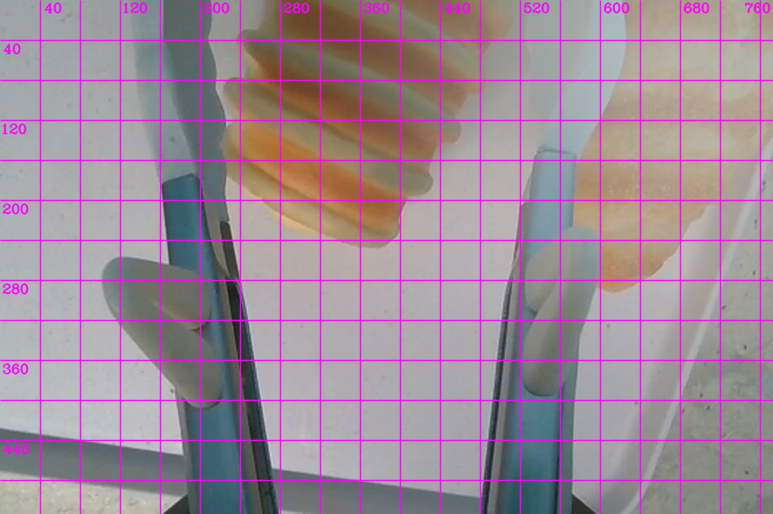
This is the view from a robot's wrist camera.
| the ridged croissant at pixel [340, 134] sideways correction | 0.9 cm to the left |
